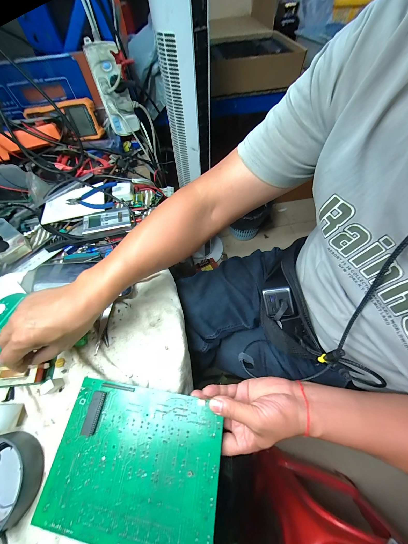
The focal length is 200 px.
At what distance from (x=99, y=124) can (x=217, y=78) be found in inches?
14.67

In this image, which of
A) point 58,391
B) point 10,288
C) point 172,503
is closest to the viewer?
point 172,503

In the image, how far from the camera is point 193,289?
17.25 inches

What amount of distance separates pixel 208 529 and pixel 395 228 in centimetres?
37.4

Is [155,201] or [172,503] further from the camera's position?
[155,201]

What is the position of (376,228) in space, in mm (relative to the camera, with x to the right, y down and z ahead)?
(178, -44, 209)

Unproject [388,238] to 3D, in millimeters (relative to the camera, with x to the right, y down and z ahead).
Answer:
(185, -34, 203)

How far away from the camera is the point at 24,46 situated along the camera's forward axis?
1.363 ft

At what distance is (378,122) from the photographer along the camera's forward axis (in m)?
0.17

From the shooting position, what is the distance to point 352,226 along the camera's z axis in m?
0.22

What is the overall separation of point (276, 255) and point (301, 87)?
32.7 cm

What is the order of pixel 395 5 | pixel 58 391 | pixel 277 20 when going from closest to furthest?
pixel 395 5
pixel 58 391
pixel 277 20

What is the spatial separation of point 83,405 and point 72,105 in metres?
0.61

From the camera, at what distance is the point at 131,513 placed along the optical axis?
23.8 cm

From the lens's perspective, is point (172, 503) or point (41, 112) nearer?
point (172, 503)

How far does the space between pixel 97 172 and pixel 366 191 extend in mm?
535

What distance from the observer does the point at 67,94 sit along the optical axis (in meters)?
0.49

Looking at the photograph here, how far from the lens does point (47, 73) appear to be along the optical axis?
43.0 centimetres

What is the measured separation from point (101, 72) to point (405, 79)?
1.799ft

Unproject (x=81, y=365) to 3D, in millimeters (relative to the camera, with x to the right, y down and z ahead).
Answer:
(-194, 148, 320)

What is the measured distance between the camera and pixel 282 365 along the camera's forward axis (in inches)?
16.33

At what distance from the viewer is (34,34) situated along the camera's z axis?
415mm
